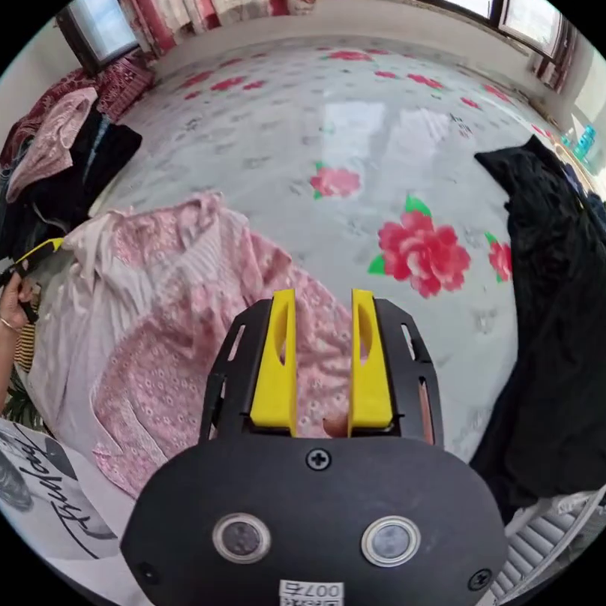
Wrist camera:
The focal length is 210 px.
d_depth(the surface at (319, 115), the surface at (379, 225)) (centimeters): 7.9
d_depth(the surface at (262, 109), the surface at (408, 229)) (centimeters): 11.6
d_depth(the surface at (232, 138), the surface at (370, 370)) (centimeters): 26.9
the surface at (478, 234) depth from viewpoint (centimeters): 23.6
